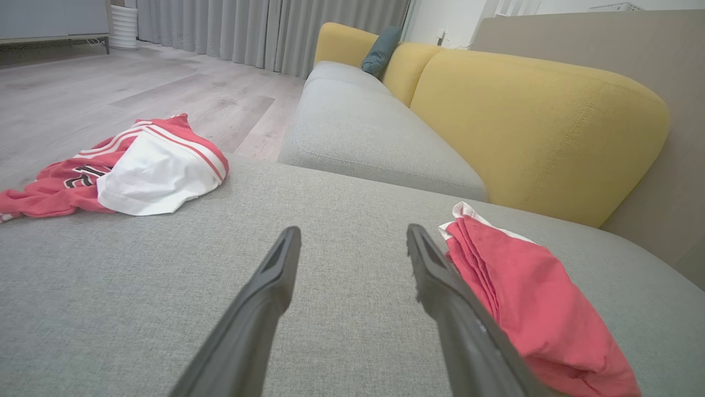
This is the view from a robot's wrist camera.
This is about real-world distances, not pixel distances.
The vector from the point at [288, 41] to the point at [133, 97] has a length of 2.33 meters.
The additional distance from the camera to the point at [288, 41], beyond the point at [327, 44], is 0.72 meters.
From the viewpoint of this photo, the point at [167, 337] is 0.18 meters away.
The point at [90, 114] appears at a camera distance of 1.23 meters.
